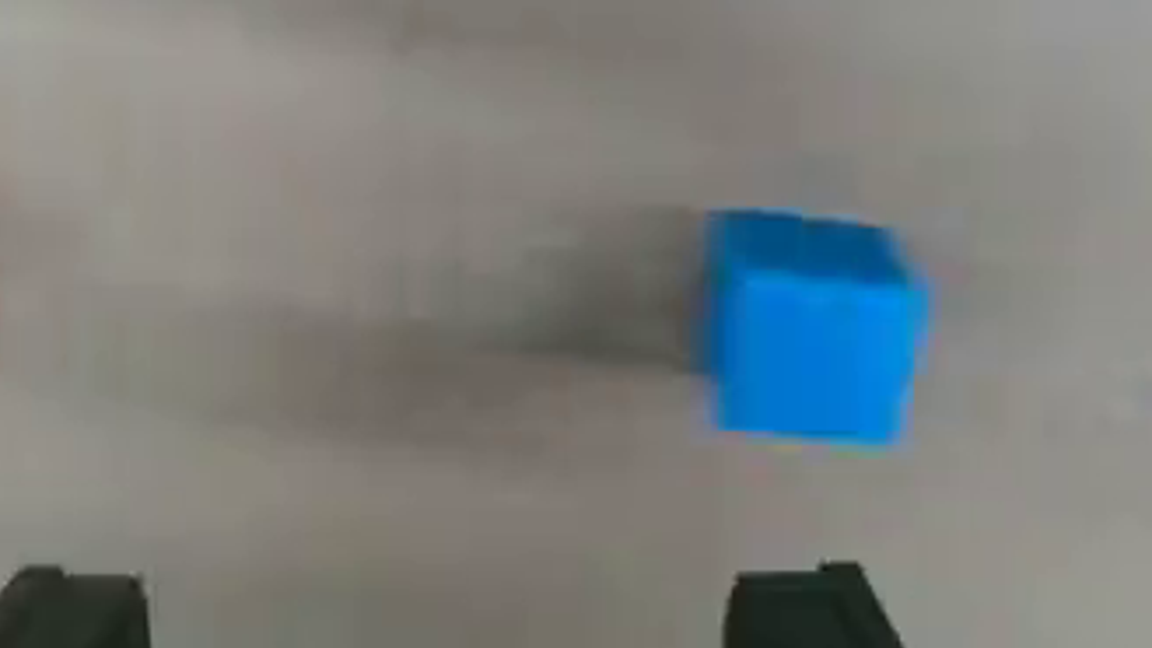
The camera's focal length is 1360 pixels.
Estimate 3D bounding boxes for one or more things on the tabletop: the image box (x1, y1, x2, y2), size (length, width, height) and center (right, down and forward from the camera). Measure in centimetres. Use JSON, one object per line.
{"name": "blue cube", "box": [704, 210, 928, 445], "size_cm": [3.8, 3.5, 4.1], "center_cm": [4.4, -0.2, 27.7]}

